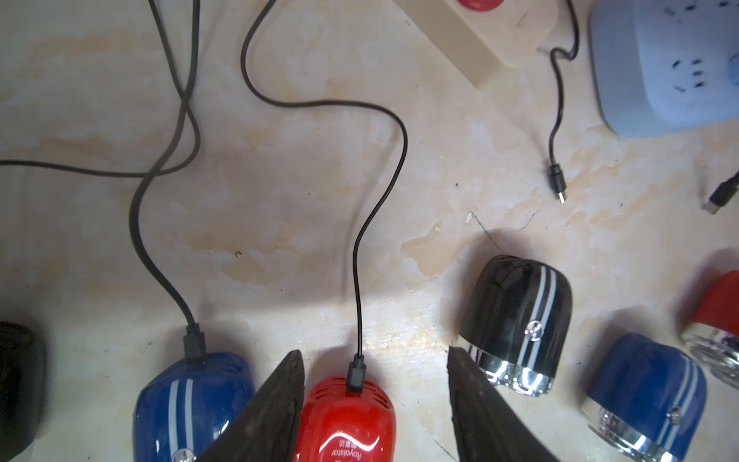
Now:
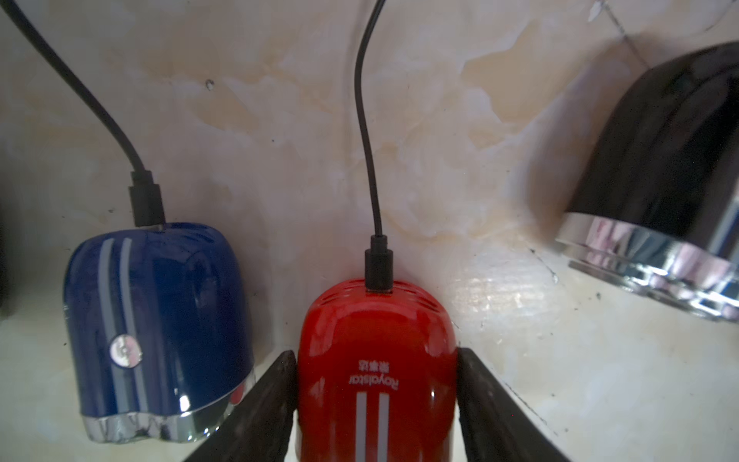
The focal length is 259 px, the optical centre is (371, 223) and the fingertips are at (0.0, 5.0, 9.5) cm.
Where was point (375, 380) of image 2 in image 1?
[347, 453]
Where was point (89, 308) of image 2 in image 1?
[158, 430]
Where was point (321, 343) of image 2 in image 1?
[312, 431]
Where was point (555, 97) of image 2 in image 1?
[452, 262]
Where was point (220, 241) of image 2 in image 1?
[244, 366]
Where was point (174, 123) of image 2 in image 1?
[210, 280]
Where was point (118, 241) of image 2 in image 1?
[182, 382]
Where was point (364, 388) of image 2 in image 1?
[340, 458]
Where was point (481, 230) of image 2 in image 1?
[415, 341]
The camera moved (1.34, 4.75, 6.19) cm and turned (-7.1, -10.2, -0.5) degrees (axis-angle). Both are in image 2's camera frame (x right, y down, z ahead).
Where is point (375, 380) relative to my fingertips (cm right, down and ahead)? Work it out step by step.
Match in image 1: (347, 453)
Lens distortion: small, but non-square pixels can throw off triangulation
Depth ≈ 7.6 cm
Right of the camera ≈ 0.1 cm
Down from the camera ≈ 4.3 cm
Offset = (right, down, depth) − fingertips = (0.1, 4.3, 7.6) − (0.0, 5.0, 9.5) = (0.1, -0.7, -1.9) cm
If I closed now, would that point be between the fingertips? maybe
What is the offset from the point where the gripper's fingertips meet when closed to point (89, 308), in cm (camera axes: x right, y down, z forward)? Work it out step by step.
Match in image 1: (158, 430)
Lens distortion: small
With the camera's turn undone = (158, 430) rotated by (7.1, 10.2, 0.5) degrees = (237, 362)
Disparity in x = 237 − 89 = 148 px
Pixels from centre = 237 − 371 = -134 px
Depth = (focal length × move right − pixels from centre × move ahead) / disparity = (259 × 1.34 − (-134) × 6.19) / 148 = (347.06 − (-829.46)) / 148 = 1176.52 / 148 = 7.9 cm
Right of the camera = (x − centre x) × depth / focal length = (89 − 371) × 7.9 / 259 = -8.6 cm
Down from the camera = (y − centre y) × depth / focal length = (308 − 223) × 7.9 / 259 = 2.6 cm
Offset = (right, down, depth) − fingertips = (-8.6, 2.6, 7.9) − (0.0, 5.0, 9.5) = (-8.6, -2.4, -1.6) cm
If I closed now, would that point be between the fingertips? no
